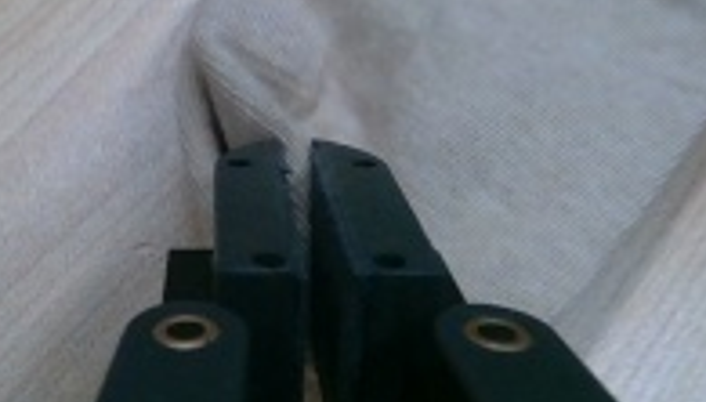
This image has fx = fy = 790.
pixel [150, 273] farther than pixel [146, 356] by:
0.061m
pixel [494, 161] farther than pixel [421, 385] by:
0.046m
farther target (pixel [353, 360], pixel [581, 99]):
pixel [581, 99]
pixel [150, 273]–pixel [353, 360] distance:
0.060m
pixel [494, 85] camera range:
0.130m
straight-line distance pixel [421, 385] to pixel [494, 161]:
0.054m
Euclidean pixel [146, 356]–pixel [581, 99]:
0.093m
